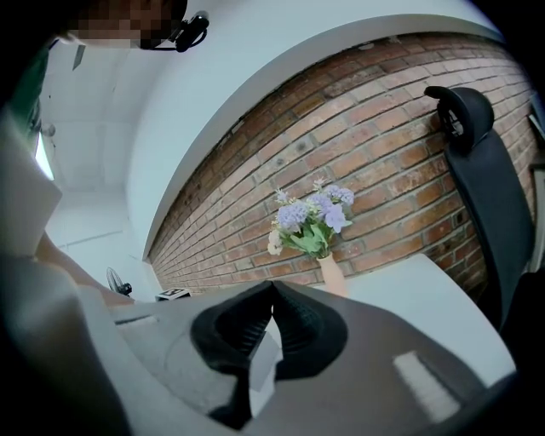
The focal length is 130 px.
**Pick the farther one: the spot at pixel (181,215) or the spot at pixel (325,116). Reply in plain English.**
The spot at pixel (181,215) is the farther one.

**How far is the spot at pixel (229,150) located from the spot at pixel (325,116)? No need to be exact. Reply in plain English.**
Around 394 mm, point to point.

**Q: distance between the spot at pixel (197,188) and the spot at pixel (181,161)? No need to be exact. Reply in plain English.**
About 202 mm, straight-line.

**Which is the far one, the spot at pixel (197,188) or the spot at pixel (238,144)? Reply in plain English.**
The spot at pixel (197,188) is further.

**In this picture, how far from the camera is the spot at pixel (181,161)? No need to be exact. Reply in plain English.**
Around 458 mm.

